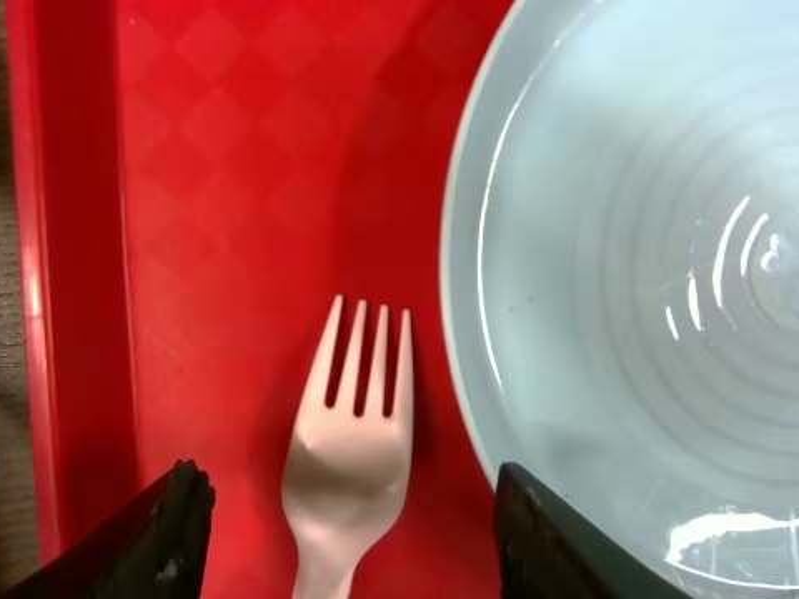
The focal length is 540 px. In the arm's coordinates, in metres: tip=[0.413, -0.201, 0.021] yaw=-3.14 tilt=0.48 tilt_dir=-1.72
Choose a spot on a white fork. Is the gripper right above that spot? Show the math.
White fork: pixel (357, 448)
Spot straight below the gripper: (342, 461)
Error right in the picture: about 0.003 m
Error up in the picture: about 0.003 m
Picture right, in the arm's axes = (cos(yaw), sin(yaw)) = (cos(-3.14), sin(-3.14)) = (-1.000, -0.002)
Picture up, in the arm's axes = (-sin(yaw), cos(yaw)) = (0.002, -1.000)
Move = error right * picture right + error up * picture up = 0.003 * (-1.000, -0.002) + 0.003 * (0.002, -1.000) = (-0.003, -0.003) m
Target = tip + move = (0.413, -0.201) + (-0.003, -0.003) = (0.410, -0.204) m
Distance to move = sqrt((-0.003)^2 + (-0.003)^2) = 0.004 m
Lined up (within 0.02 m)? 0.004 < 0.02, so yes
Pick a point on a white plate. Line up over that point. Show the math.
White plate: pixel (669, 250)
Spot straight below the gripper: (342, 461)
Error right in the picture: about 0.075 m
Error up in the picture: about 0.047 m
Picture right, in the arm's axes = (cos(yaw), sin(yaw)) = (cos(-3.14), sin(-3.14)) = (-1.000, -0.002)
Picture up, in the arm's axes = (-sin(yaw), cos(yaw)) = (0.002, -1.000)
Move = error right * picture right + error up * picture up = 0.075 * (-1.000, -0.002) + 0.047 * (0.002, -1.000) = (-0.075, -0.047) m
Target = tip + move = (0.413, -0.201) + (-0.075, -0.047) = (0.338, -0.248) m
Distance to move = sqrt((-0.075)^2 + (-0.047)^2) = 0.089 m
Lined up before moving (within 0.02 m)? 0.089 >= 0.02, so no
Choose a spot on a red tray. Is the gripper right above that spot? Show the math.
Red tray: pixel (220, 198)
Spot straight below the gripper: (342, 461)
Error right in the picture: about -0.028 m
Error up in the picture: about 0.057 m
Picture right, in the arm's axes = (cos(yaw), sin(yaw)) = (cos(-3.14), sin(-3.14)) = (-1.000, -0.002)
Picture up, in the arm's axes = (-sin(yaw), cos(yaw)) = (0.002, -1.000)
Move = error right * picture right + error up * picture up = -0.028 * (-1.000, -0.002) + 0.057 * (0.002, -1.000) = (0.028, -0.057) m
Target = tip + move = (0.413, -0.201) + (0.028, -0.057) = (0.441, -0.258) m
Distance to move = sqrt(0.028^2 + (-0.057)^2) = 0.064 m
Lined up (within 0.02 m)? 0.064 >= 0.02, so no
